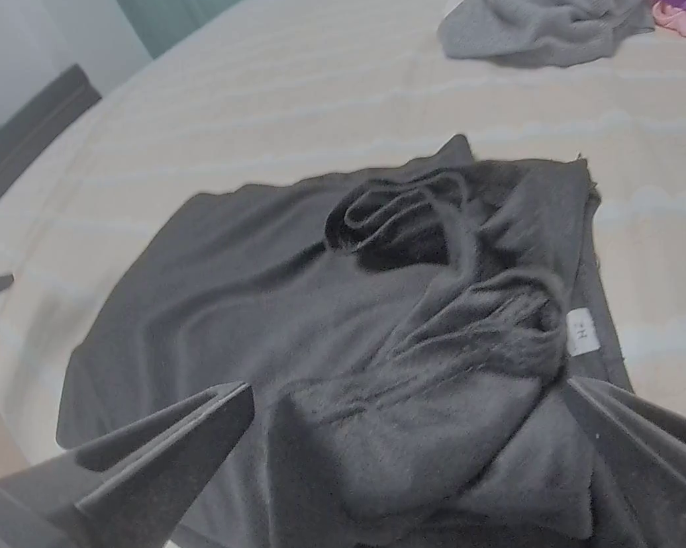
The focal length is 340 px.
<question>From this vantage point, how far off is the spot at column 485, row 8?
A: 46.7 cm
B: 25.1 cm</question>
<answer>B</answer>
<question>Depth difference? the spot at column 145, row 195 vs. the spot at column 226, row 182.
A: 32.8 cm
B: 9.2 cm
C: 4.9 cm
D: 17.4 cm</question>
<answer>C</answer>
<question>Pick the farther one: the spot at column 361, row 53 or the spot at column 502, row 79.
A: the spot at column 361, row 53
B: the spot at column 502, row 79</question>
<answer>A</answer>
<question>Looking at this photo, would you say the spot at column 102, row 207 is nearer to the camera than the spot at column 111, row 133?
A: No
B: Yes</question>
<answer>B</answer>
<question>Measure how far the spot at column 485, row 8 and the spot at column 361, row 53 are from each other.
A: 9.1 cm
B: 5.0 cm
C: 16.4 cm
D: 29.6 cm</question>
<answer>C</answer>
